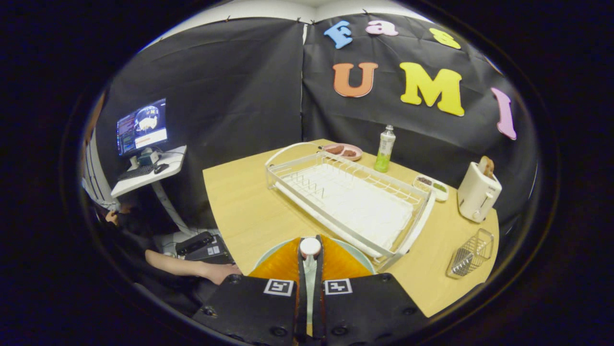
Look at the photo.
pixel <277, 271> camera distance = 8.1 cm
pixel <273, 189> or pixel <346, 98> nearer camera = pixel <273, 189>
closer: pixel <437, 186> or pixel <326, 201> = pixel <326, 201>
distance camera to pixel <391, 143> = 53.4 cm
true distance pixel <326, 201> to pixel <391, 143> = 37.6 cm
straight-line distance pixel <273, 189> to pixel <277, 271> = 37.4 cm
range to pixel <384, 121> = 74.1 cm
